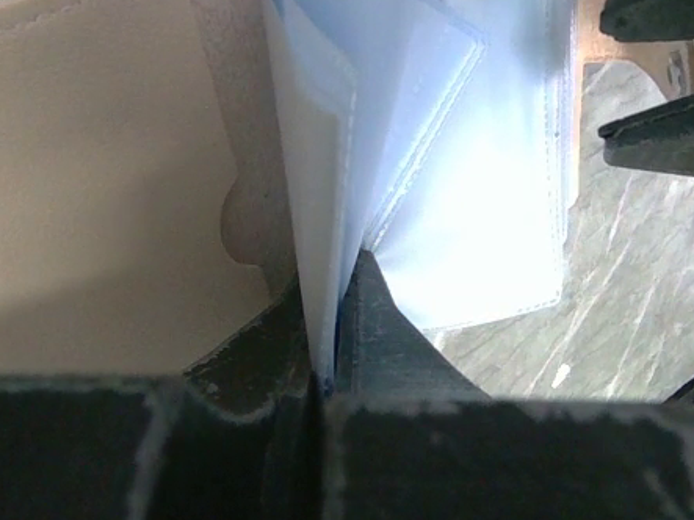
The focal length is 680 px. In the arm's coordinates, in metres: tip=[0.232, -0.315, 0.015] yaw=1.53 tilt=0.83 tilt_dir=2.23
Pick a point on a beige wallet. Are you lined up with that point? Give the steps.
Beige wallet: at (10, 176)
Where the gripper would land if it went straight down: (341, 259)
Error right in the picture ~ -0.062 m
Error up in the picture ~ 0.037 m
Picture right, in the arm's axes = (cos(yaw), sin(yaw)) = (cos(1.53), sin(1.53)) = (0.041, 0.999)
Picture up, in the arm's axes = (-sin(yaw), cos(yaw)) = (-0.999, 0.041)
Move = error right * picture right + error up * picture up = -0.062 * (0.041, 0.999) + 0.037 * (-0.999, 0.041) = (-0.040, -0.060) m
Target = tip + move = (0.232, -0.315) + (-0.040, -0.060) = (0.192, -0.375) m
Length of the move = sqrt((-0.040)**2 + (-0.060)**2) = 0.072 m
Lined up (within 0.02 m)? 0.072 >= 0.02, so no
